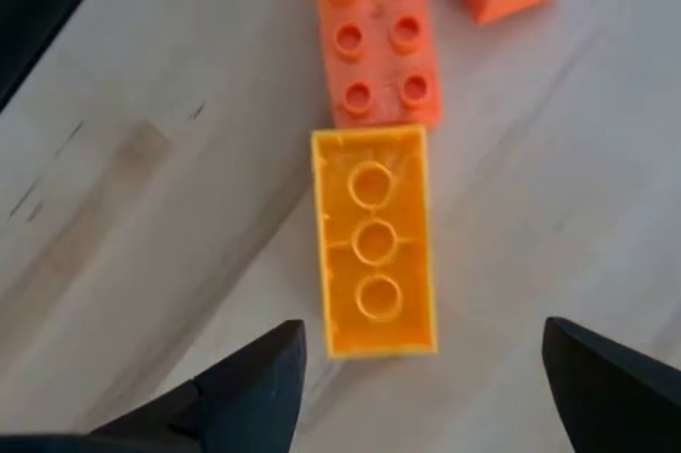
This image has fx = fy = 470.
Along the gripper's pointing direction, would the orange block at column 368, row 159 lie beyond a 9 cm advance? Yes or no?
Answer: no
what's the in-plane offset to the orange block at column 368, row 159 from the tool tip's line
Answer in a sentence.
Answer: The alignment correction needed for the orange block at column 368, row 159 in the gripper's frame is 1.5 cm left and 3.4 cm up.
